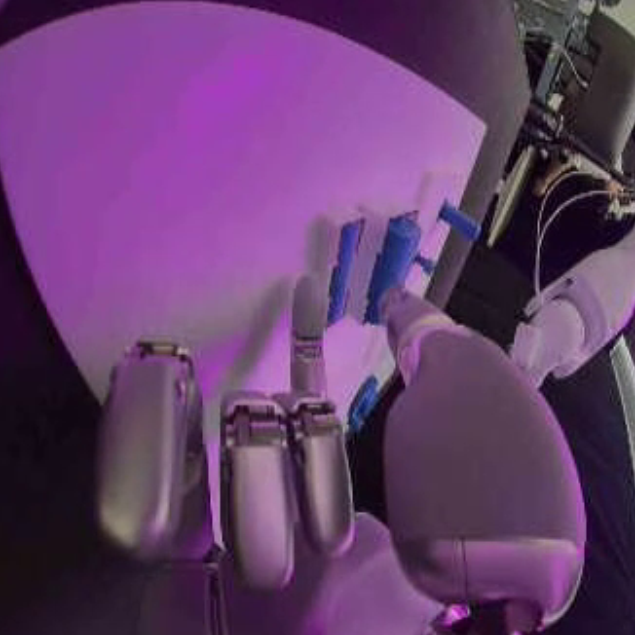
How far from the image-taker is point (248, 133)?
0.276 ft

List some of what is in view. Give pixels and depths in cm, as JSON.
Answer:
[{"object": "block", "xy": [394, 258], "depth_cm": 15.4}]

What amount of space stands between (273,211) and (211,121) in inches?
1.59

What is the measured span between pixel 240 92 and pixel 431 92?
139 mm

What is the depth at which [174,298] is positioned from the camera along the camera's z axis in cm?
8.9

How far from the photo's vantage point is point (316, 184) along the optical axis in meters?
0.118

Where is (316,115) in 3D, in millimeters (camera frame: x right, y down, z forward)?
(-2, -67, 100)

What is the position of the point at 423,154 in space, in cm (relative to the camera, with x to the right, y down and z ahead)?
(7.6, -10.1, 17.6)

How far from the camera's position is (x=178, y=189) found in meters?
0.075

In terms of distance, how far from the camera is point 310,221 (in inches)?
4.95

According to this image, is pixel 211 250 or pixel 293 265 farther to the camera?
pixel 293 265

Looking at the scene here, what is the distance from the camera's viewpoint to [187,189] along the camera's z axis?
0.078 meters

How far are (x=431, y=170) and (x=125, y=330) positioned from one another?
223 millimetres

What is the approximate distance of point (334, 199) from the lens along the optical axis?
0.131 m

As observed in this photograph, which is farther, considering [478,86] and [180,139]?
[478,86]

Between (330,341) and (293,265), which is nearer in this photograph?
(293,265)

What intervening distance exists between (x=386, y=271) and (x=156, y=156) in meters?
0.130

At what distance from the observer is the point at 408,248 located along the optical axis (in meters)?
0.152
